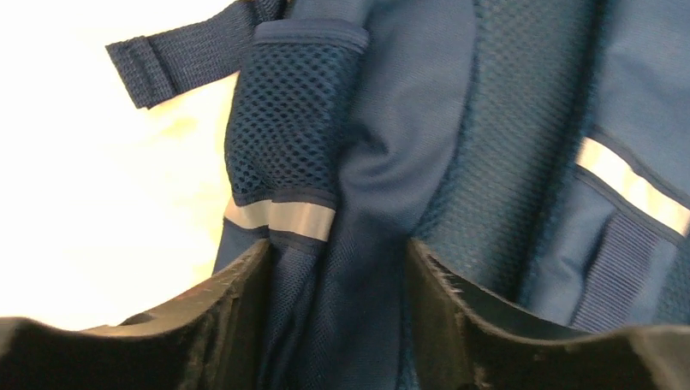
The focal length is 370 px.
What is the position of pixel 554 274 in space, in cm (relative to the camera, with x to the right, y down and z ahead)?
(8.5, 3.3, 14.8)

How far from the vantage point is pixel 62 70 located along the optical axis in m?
0.144

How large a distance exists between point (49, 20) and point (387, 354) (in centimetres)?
17.9

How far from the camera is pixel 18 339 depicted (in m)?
0.035

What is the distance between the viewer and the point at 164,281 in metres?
0.154

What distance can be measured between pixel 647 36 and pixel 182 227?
8.55 inches

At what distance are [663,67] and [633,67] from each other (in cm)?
1.5

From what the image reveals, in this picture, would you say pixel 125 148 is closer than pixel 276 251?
No

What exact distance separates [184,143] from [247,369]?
95 mm

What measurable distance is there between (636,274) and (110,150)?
22.6 centimetres

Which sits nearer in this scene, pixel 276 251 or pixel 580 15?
pixel 276 251

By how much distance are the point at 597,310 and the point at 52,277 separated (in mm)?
219

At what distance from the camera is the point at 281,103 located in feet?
0.408

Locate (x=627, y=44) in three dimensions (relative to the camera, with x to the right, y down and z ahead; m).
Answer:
(0.124, -0.066, 0.158)

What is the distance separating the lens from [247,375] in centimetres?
10.3

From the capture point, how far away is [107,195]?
0.488 ft

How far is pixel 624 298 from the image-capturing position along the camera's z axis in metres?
0.154

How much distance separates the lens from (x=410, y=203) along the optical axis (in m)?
0.137

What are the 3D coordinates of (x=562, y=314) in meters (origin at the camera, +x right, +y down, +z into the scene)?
(0.088, 0.048, 0.146)

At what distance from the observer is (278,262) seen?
0.125m

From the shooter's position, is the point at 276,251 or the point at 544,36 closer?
the point at 276,251
